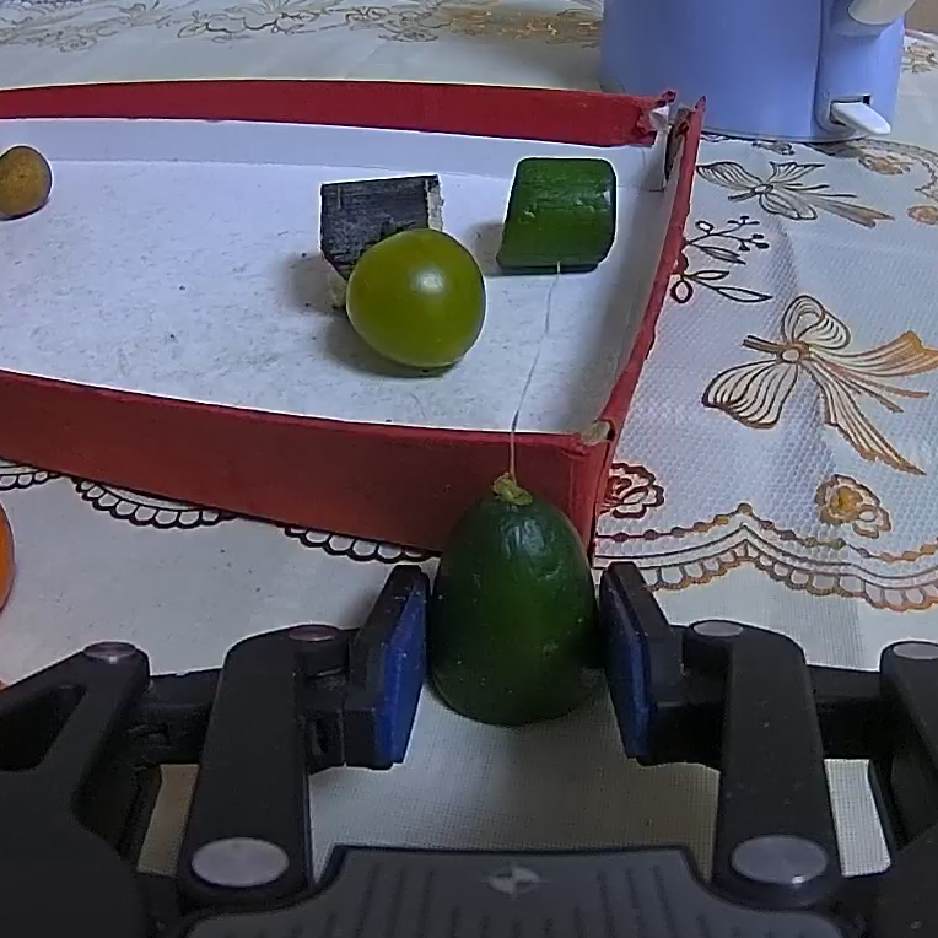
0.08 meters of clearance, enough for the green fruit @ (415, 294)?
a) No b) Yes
b) Yes

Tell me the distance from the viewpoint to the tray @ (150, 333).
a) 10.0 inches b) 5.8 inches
a) 10.0 inches

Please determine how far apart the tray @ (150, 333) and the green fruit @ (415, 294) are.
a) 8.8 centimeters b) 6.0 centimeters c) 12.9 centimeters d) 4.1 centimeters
a) 8.8 centimeters

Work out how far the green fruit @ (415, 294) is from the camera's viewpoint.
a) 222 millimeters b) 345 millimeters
a) 222 millimeters

